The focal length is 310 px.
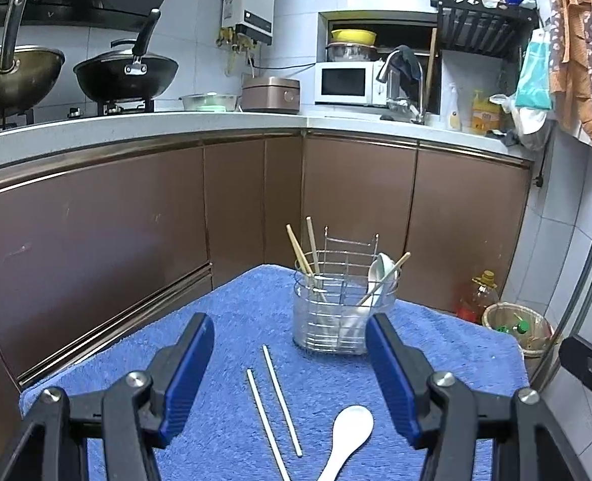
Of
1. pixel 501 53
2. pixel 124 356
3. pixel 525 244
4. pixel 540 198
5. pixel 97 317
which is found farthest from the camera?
pixel 501 53

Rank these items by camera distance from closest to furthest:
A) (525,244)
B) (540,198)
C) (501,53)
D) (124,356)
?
(124,356) → (540,198) → (525,244) → (501,53)

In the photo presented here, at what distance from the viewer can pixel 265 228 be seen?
3.438 ft

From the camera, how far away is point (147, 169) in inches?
21.49

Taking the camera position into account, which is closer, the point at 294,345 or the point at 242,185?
the point at 294,345

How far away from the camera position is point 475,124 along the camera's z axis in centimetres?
126.0

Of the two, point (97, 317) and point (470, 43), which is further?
point (470, 43)

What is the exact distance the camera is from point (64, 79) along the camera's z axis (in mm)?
711

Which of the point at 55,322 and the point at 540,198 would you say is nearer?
the point at 55,322

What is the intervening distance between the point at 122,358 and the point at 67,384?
10.0cm

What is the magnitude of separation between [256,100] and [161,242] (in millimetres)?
1116

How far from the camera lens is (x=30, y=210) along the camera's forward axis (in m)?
0.334

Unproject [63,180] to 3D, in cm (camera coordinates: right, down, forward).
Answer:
(-36.7, -9.4, 38.1)

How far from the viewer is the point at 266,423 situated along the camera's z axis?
31.2 cm

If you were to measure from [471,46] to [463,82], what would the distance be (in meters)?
0.209

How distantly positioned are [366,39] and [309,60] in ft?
1.158

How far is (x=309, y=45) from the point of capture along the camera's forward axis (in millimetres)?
1539

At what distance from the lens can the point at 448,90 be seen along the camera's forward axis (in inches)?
51.62

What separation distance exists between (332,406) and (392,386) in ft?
1.009

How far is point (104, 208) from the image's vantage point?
0.470 m

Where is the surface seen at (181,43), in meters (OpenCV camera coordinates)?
(-0.521, -0.897, 1.129)

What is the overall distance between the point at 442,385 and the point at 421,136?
108.7 cm

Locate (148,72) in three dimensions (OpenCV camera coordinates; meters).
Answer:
(-0.384, -0.437, 0.653)
